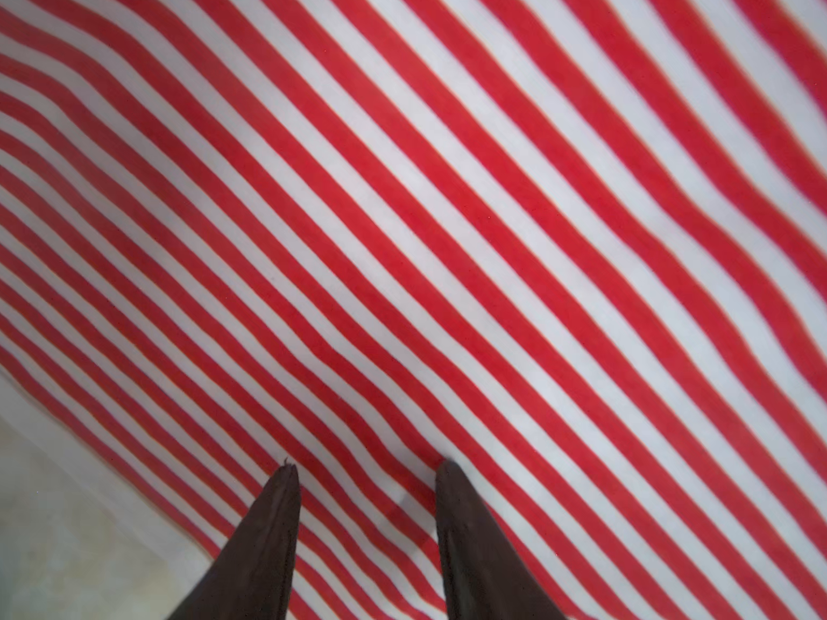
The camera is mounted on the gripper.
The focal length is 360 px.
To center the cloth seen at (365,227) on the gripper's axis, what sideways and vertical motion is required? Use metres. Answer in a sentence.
Shift 0.002 m to the right and 0.062 m up.
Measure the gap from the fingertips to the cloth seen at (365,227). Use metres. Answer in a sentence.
I'd put it at 0.065 m.
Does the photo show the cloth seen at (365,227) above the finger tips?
Yes.
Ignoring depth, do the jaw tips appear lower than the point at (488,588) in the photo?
No.
